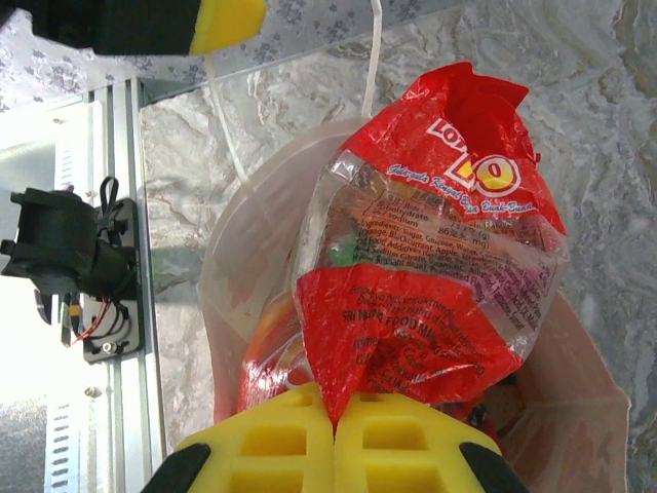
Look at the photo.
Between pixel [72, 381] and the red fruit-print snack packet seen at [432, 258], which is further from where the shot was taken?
pixel [72, 381]
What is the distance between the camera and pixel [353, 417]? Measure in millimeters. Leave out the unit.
72
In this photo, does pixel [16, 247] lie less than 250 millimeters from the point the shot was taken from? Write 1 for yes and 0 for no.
0
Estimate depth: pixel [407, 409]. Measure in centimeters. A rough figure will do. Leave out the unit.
7
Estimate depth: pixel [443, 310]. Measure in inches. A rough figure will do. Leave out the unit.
3
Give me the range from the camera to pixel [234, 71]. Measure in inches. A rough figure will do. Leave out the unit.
25
